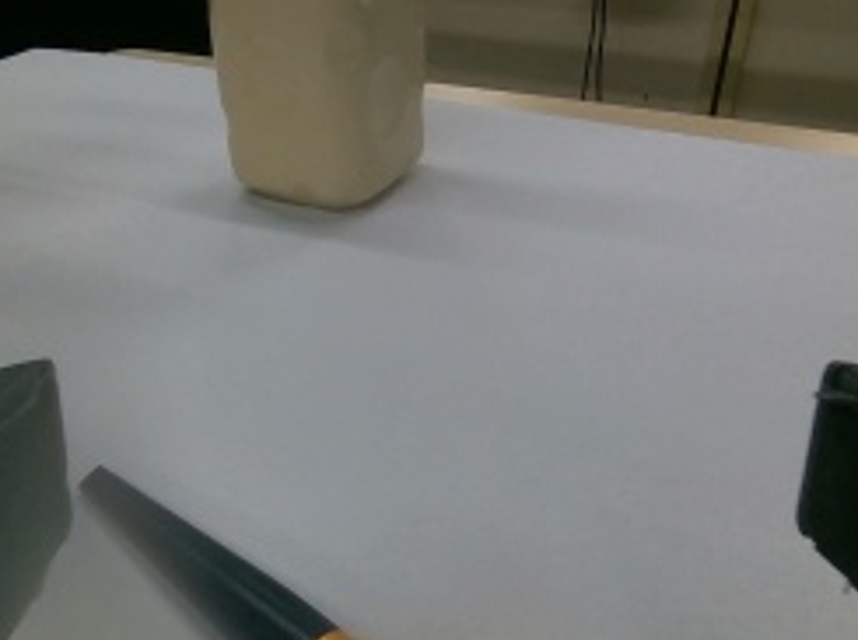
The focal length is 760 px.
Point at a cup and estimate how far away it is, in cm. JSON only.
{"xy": [320, 64], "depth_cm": 32.0}
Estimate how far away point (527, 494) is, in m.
0.21
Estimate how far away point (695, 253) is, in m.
0.31
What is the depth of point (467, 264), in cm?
31.7
